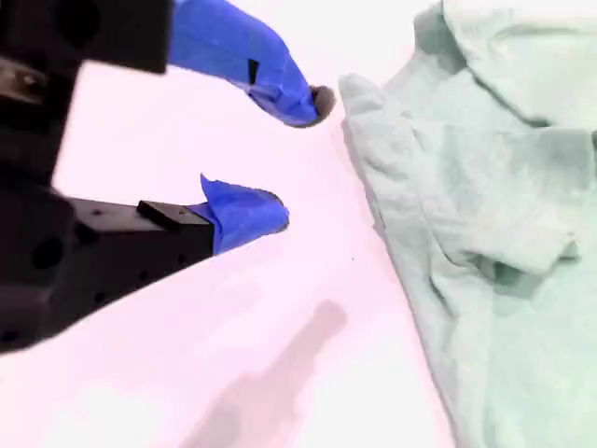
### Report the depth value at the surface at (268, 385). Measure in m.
0.18 m.

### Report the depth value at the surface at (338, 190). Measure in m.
0.24 m.

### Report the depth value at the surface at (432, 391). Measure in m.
0.15 m.

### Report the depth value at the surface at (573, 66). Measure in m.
0.21 m.

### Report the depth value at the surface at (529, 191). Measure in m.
0.17 m.

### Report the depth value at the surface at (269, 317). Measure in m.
0.20 m.

